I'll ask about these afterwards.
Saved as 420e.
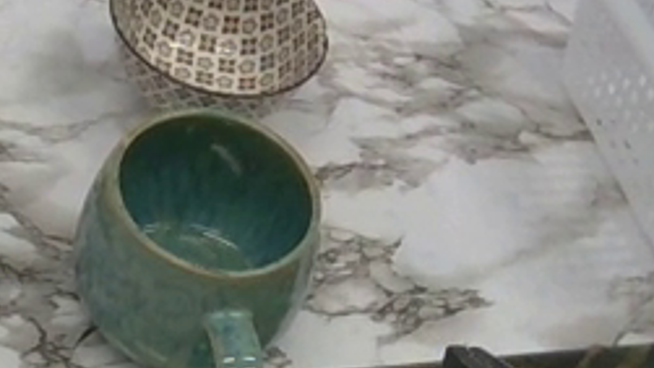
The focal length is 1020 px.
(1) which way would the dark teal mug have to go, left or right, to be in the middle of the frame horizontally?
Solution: right
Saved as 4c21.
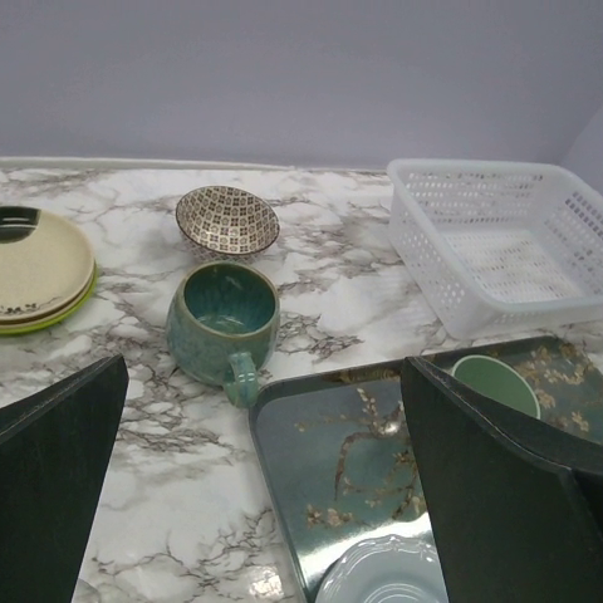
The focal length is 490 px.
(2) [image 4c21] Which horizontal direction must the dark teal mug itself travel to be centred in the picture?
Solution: right
